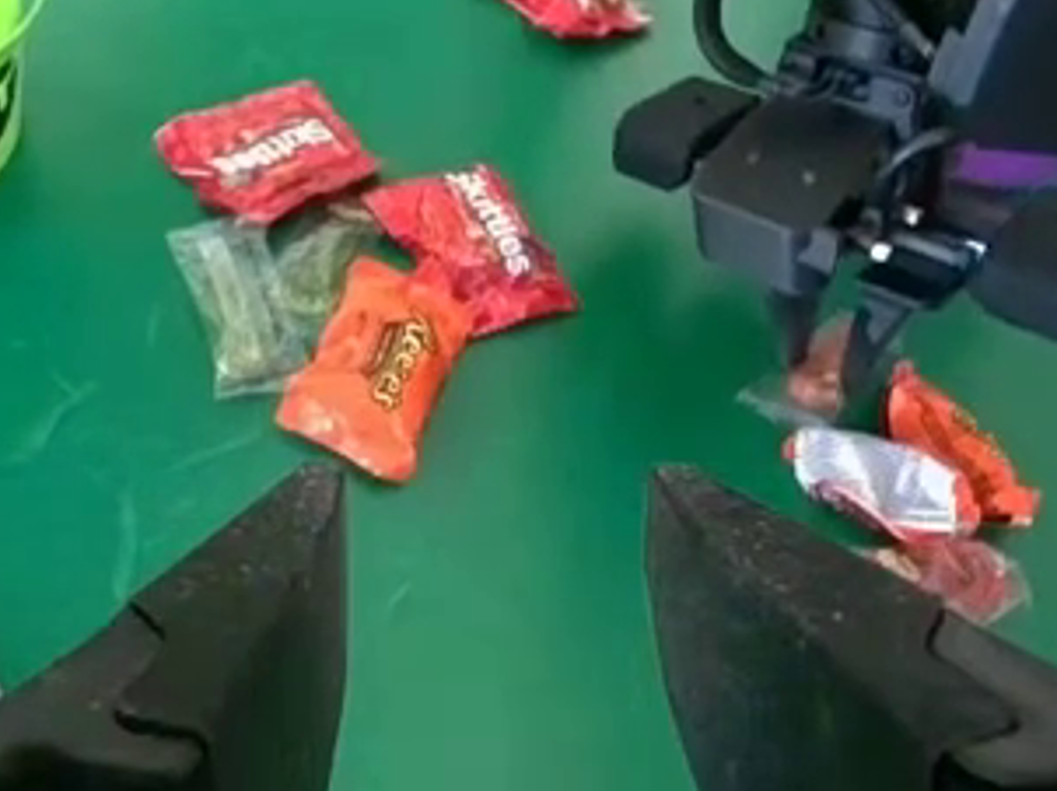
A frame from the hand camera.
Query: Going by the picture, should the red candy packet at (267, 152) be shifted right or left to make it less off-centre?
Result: right
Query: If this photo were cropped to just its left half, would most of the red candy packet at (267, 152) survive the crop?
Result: yes
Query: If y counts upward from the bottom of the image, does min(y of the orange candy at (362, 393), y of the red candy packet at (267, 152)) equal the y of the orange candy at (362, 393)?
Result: yes
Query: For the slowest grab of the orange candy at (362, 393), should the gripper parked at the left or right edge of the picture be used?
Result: right
